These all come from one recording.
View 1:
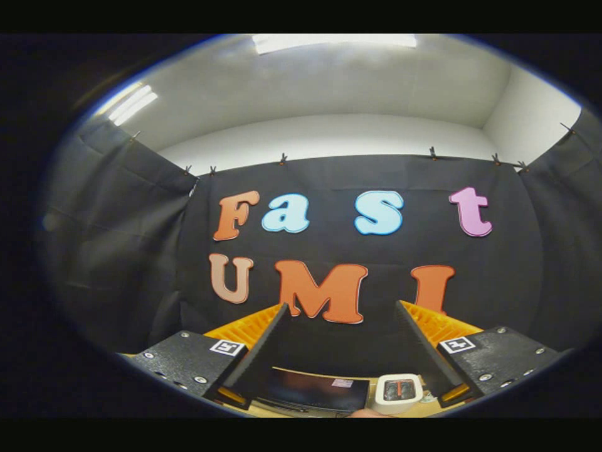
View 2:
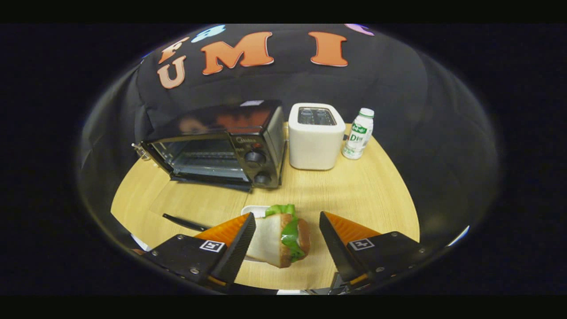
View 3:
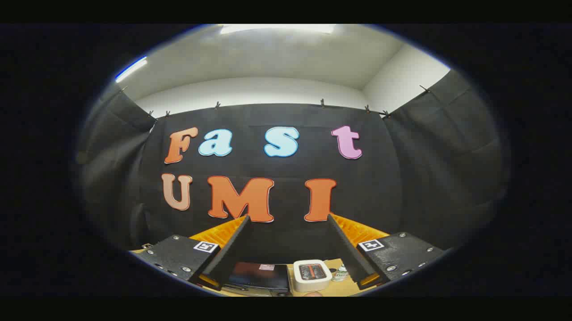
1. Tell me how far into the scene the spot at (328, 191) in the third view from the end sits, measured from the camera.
About 962 mm
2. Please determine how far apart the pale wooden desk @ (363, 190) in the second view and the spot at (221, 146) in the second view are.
About 425 mm
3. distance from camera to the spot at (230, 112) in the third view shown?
About 958 mm
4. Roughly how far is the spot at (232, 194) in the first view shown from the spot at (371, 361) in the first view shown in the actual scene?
About 1211 mm
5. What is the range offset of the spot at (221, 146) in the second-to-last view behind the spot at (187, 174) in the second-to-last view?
About 59 mm
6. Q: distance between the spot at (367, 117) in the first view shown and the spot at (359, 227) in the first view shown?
About 2057 mm
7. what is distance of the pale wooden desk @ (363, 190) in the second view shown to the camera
About 312 mm
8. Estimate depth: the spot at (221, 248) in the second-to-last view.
About 71 mm
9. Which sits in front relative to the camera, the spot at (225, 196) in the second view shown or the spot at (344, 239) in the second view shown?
The spot at (344, 239) in the second view shown
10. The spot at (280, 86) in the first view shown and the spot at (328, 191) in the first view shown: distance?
About 1859 mm
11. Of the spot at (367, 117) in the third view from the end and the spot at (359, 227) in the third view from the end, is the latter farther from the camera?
No
